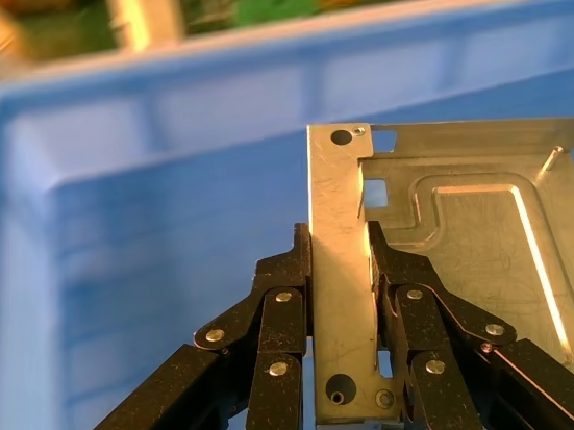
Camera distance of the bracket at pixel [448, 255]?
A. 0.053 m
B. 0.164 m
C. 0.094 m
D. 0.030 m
B.
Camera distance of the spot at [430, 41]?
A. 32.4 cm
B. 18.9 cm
A.
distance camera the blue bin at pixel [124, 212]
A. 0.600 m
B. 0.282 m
B.
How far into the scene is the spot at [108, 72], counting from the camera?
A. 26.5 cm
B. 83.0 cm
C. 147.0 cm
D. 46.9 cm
A.
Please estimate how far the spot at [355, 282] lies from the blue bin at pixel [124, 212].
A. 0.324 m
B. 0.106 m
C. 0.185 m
C.
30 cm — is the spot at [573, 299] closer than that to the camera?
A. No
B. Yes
B.
